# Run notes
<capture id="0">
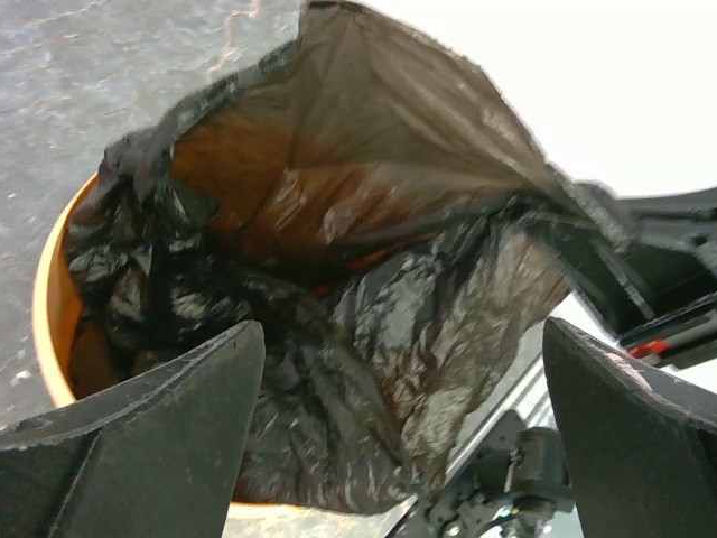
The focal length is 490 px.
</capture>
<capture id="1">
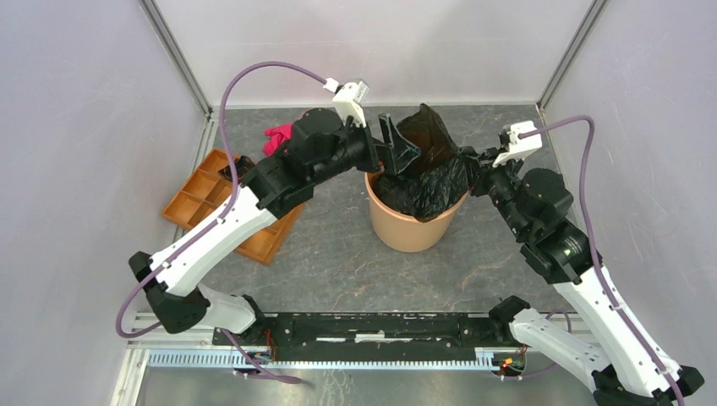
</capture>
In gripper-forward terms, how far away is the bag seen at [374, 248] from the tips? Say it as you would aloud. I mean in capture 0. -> four inches
